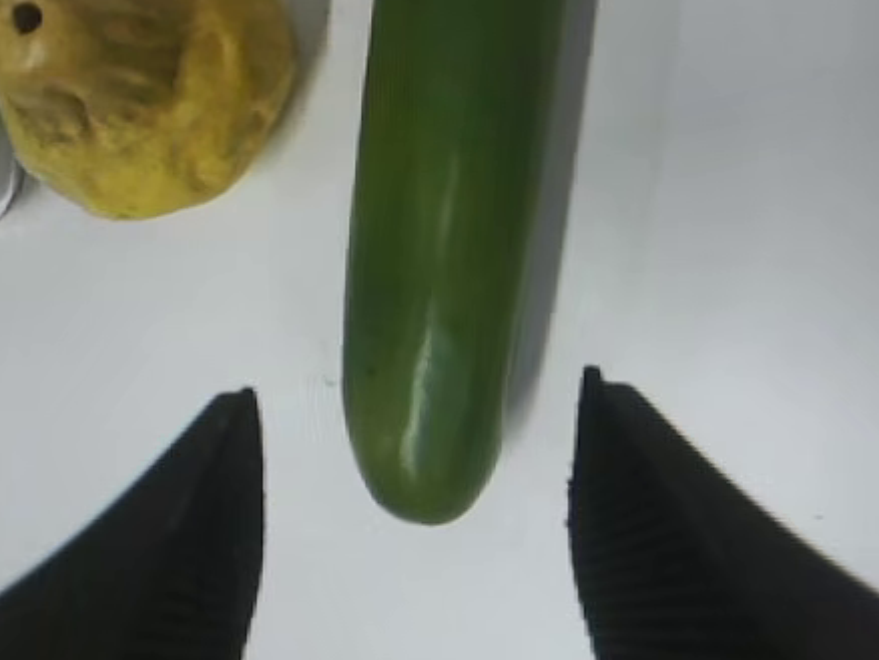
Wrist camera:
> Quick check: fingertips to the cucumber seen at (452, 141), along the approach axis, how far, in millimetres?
94
